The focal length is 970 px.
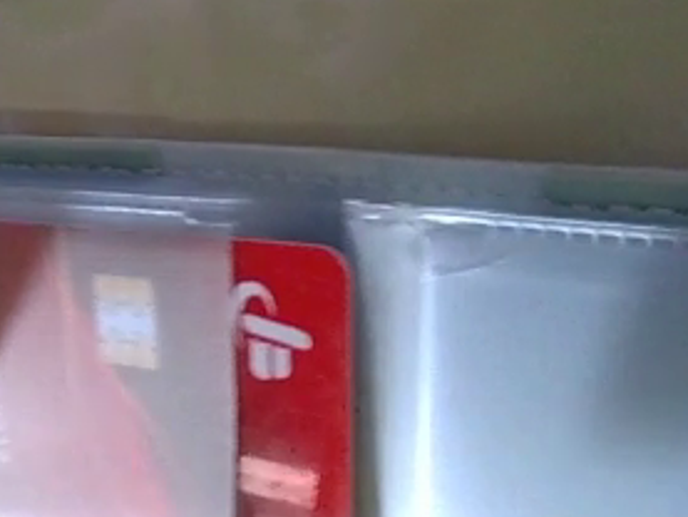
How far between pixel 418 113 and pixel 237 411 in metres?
0.037

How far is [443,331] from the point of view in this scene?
0.095 m

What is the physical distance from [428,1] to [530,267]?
2.7cm

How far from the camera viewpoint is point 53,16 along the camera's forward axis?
114 millimetres

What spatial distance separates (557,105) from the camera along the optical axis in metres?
0.093

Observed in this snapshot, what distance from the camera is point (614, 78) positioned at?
9.1 centimetres

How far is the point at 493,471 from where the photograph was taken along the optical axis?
96mm

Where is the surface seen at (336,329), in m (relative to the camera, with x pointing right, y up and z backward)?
(-0.001, -0.007, -0.099)

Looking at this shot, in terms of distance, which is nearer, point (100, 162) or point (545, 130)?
point (545, 130)

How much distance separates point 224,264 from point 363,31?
0.027 metres

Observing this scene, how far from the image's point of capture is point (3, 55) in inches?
4.67

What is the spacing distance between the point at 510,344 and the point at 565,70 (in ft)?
0.083

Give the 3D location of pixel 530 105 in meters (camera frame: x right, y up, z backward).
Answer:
(0.017, 0.014, -0.094)

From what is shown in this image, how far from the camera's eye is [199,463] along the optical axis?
11.0cm

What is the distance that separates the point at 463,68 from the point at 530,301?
23 mm

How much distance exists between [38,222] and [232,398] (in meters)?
0.032

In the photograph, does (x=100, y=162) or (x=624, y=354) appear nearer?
(x=624, y=354)

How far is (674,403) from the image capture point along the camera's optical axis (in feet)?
0.288

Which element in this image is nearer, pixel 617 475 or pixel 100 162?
pixel 617 475

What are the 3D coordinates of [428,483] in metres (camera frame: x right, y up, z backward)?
(0.008, -0.023, -0.099)

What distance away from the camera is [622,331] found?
0.088 metres
